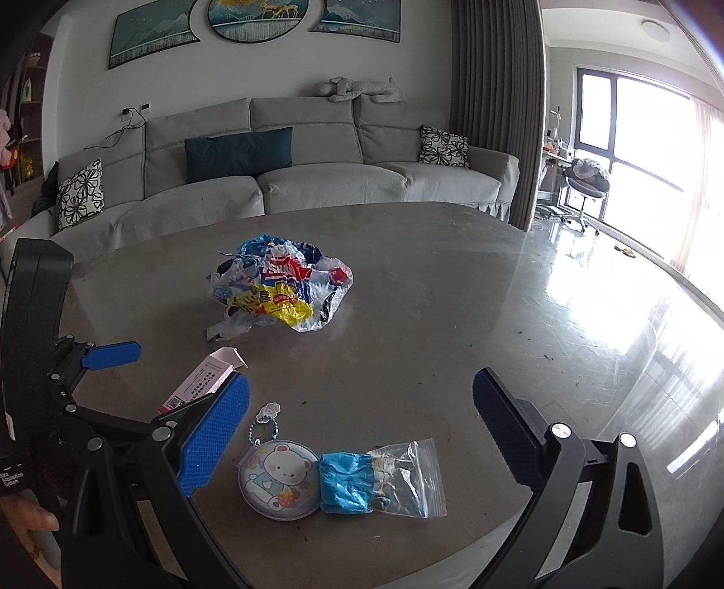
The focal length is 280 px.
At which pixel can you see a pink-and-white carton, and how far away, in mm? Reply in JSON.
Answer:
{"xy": [198, 383], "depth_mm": 177}

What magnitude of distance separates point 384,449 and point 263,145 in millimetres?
1605

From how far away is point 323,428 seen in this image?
0.610ft

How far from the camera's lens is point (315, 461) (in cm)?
15.4

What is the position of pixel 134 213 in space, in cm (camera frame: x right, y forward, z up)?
(-101.0, 87.9, 37.3)

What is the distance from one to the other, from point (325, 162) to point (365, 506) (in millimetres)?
1768

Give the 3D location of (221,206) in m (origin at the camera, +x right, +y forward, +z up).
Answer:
(-0.595, 1.027, 0.385)

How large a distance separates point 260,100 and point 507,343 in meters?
1.951

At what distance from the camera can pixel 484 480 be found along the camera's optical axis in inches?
5.75

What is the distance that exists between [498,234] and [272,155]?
4.342ft

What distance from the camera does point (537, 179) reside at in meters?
1.604

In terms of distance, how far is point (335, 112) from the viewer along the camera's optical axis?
1582mm

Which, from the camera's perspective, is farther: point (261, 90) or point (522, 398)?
point (261, 90)

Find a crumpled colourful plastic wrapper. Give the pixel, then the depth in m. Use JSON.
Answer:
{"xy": [281, 285], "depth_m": 0.236}

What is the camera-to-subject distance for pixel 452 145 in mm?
1746

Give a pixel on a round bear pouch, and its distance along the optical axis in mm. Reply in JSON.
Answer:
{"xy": [281, 480], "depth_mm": 137}

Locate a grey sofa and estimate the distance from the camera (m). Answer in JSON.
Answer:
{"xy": [294, 181], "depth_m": 1.166}

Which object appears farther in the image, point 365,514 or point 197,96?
point 197,96

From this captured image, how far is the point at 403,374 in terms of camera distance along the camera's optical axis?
9.14 inches

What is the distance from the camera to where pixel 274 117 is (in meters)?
1.445

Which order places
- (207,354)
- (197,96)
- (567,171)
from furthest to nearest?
(567,171), (197,96), (207,354)
